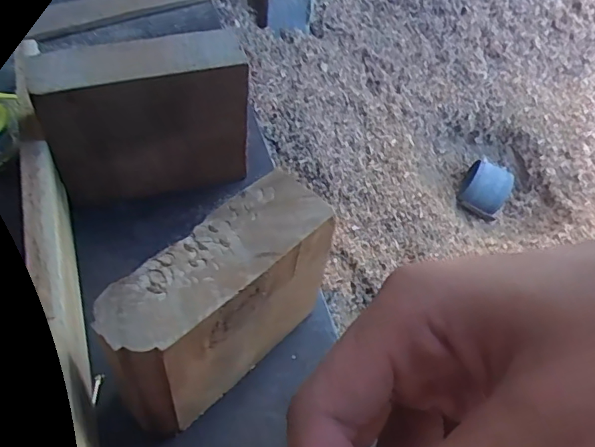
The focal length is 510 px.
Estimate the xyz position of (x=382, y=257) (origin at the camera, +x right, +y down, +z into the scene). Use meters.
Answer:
(0.202, 0.082, 1.223)

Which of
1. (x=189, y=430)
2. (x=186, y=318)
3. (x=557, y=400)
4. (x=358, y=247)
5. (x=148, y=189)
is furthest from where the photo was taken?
(x=358, y=247)

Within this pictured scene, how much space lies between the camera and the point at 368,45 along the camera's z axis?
4.903 ft

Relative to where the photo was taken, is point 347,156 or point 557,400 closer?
point 557,400

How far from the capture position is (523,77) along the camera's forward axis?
5.098ft

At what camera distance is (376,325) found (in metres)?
0.15

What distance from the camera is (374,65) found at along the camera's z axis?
147.5 centimetres

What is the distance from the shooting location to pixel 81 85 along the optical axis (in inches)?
10.37

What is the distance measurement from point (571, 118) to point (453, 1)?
1.632 feet

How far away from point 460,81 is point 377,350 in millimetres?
1516

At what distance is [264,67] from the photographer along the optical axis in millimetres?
1347

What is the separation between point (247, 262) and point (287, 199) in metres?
0.04

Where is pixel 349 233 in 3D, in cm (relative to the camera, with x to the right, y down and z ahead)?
(12.6, 2.5, 125.5)

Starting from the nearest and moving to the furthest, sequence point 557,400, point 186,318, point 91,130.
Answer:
point 557,400, point 186,318, point 91,130

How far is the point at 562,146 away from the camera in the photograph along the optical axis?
1.47 m

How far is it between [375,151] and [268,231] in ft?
3.95

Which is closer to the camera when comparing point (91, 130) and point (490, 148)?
point (91, 130)

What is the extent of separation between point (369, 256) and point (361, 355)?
3.589 feet

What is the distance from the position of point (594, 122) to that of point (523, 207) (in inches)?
14.97

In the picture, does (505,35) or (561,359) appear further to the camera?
(505,35)

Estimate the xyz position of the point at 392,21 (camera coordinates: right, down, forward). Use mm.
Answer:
(286, -608, 1548)

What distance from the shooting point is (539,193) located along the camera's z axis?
145.9 cm

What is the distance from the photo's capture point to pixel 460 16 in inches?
60.47
